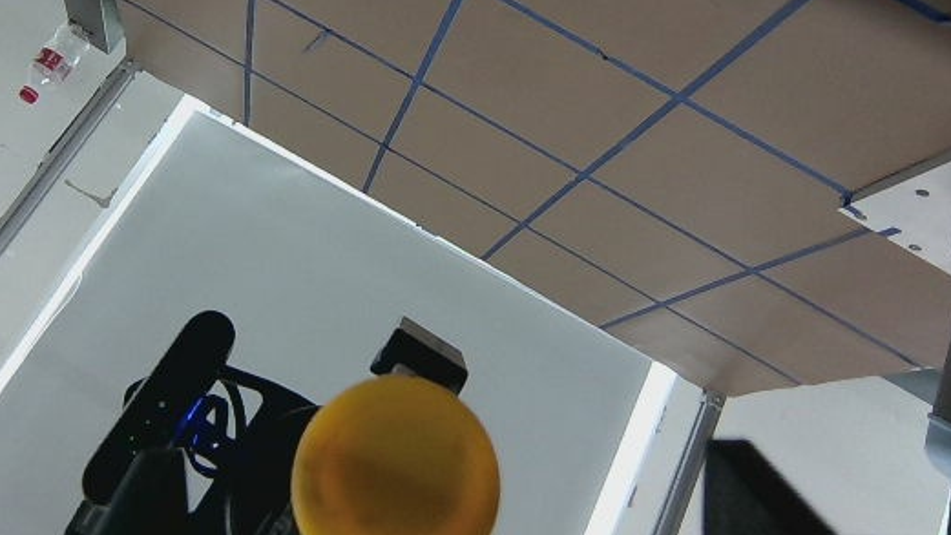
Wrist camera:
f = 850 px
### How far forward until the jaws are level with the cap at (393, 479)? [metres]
0.019 metres

